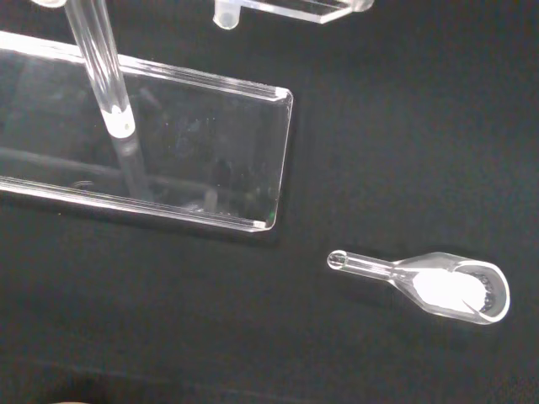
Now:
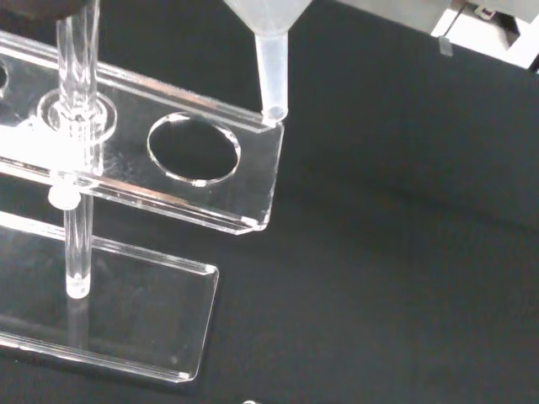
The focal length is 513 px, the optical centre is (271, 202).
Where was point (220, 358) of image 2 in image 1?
[301, 202]
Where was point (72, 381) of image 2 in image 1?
[130, 235]
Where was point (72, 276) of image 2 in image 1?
[109, 110]
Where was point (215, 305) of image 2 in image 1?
[290, 139]
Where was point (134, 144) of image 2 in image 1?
out of view
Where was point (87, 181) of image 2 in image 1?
out of view
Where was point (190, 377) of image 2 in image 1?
[267, 226]
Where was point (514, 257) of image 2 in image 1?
out of view
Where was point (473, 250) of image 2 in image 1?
out of view
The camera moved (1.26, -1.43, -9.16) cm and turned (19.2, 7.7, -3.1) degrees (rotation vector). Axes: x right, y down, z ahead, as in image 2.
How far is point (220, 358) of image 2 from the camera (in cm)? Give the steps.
Same point in image 1: (301, 202)
Lens distortion: small
Without the rotation = (301, 202) rotated by (-19.2, -7.7, 3.1) degrees = (226, 381)
Parallax in y = 381 − 358 = 23 px
Pixels from centre = 381 − 202 = 179 px
Depth = (focal length × move down − pixels from centre × move ahead) ÷ parallax = (513 × (-1.43) − 179 × (-9.16)) ÷ 23 = (-733.59 − (-1639.64)) ÷ 23 = 906.05 ÷ 23 = 39.4 cm
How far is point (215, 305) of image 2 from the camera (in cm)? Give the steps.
Same point in image 1: (290, 139)
Lens distortion: small
Without the rotation = (290, 139) rotated by (-19.2, -7.7, 3.1) degrees = (219, 312)
Parallax in y = 312 − 305 = 7 px, too small to triangulate
Depth ≈ 41.3 cm
